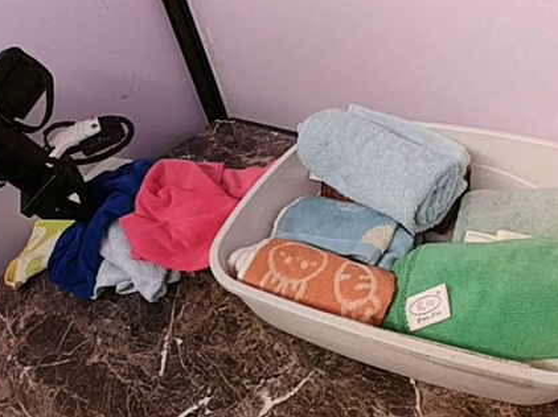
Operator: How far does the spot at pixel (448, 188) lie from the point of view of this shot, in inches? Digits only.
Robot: 15.1
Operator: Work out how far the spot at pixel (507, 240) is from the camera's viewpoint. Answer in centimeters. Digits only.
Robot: 32.8
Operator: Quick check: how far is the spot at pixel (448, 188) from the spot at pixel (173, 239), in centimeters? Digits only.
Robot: 28.0
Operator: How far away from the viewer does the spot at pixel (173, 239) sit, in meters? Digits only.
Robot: 0.469
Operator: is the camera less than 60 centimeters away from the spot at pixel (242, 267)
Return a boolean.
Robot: true
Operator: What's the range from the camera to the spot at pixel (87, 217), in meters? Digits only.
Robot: 0.533
